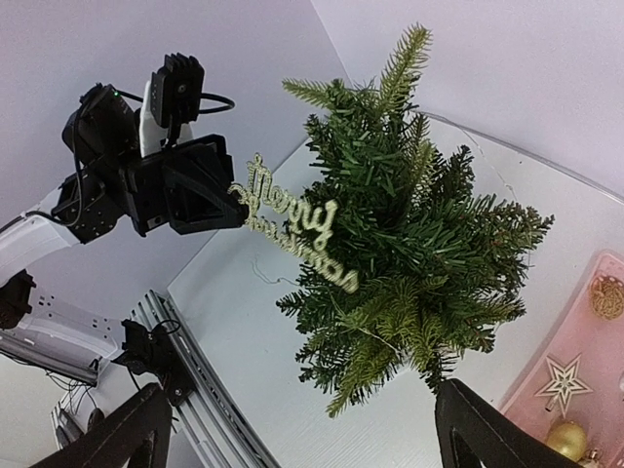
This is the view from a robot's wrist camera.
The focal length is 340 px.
**Question:** Exchanging the tree at (429, 245) with the gold ball at (565, 440), does the tree at (429, 245) travel toward the image's left or right side?
**Answer:** right

**Question:** When shrinking the frame from the left edge only, which survives the crop longest, the tree at (429, 245) or the gold ball at (565, 440)?
**Answer:** the gold ball

